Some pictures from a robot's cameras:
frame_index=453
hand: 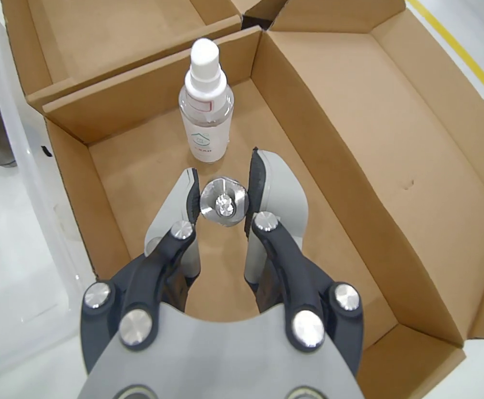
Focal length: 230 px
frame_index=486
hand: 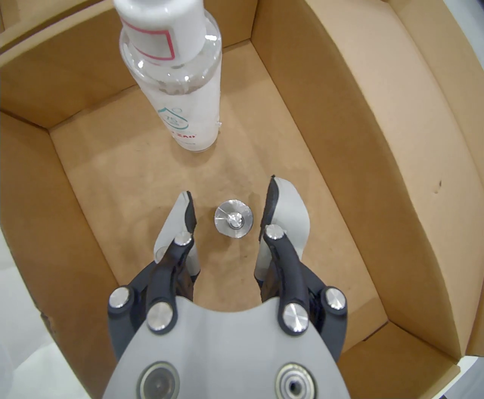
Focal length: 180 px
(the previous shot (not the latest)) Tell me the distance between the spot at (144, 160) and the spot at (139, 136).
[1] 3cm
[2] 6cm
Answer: 1
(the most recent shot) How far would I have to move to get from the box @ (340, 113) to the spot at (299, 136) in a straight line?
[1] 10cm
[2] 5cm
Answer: 2
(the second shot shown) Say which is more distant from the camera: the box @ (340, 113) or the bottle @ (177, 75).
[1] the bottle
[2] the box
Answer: 2
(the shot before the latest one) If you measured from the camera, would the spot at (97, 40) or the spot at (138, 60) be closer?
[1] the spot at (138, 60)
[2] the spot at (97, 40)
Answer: 1
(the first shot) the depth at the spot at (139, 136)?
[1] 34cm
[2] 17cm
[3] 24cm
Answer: 3
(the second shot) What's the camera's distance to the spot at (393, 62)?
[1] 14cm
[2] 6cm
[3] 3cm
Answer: 1
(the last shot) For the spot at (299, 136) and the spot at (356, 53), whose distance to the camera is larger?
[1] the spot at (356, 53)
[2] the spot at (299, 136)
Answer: 2
